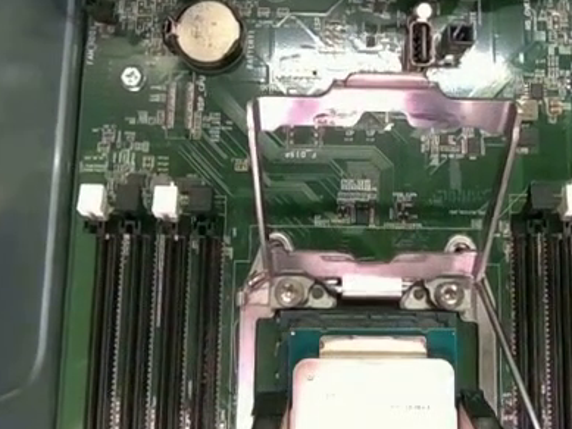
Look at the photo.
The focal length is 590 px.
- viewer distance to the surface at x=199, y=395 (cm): 17.4
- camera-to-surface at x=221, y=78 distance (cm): 18.3
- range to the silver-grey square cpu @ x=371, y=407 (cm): 14.9
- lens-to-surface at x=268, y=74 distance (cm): 18.2
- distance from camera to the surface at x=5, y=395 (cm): 15.8
